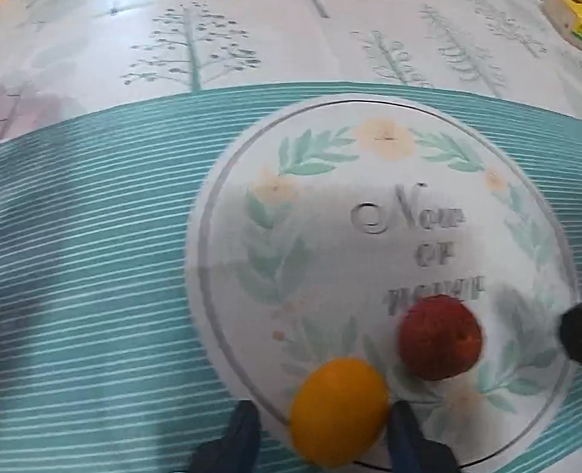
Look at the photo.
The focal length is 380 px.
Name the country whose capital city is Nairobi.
Nairobi is the capital of Kenya.
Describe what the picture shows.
Two round fruit-like objects, one yellow-orange and one red, sit on a teal-striped cloth printed with a pale circle, leaves and lettering, with dark gripper tips at the bottom edge.
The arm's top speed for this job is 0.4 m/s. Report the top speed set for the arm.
0.4 m/s
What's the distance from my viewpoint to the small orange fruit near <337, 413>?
Measured from the camera, the small orange fruit near <337, 413> is 10.1 cm away.
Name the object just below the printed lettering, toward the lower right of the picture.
It is a round, dark red object that looks like a fruit.
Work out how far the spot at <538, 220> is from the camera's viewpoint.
The spot at <538, 220> lies at roughly 18.3 cm from the camera.
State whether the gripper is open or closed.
Open, with fingers apart
